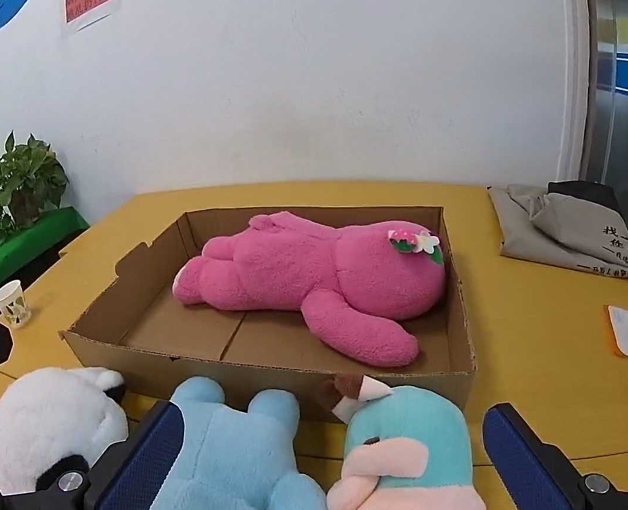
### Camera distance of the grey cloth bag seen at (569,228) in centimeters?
56.1

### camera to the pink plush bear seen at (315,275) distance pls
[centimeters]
42.5

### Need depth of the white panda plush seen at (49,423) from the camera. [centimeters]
20.5

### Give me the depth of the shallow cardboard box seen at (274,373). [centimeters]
29.5

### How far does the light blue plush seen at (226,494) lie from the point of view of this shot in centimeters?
19.7

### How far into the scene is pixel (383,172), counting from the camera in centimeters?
96.1

